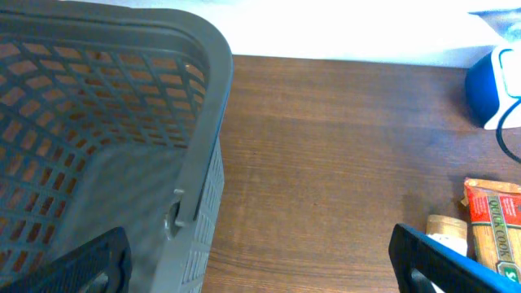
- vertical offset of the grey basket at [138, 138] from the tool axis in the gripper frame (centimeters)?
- 11.2 cm down
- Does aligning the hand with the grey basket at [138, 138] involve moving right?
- no
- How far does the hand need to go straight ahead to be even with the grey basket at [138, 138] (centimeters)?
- 33.8 cm
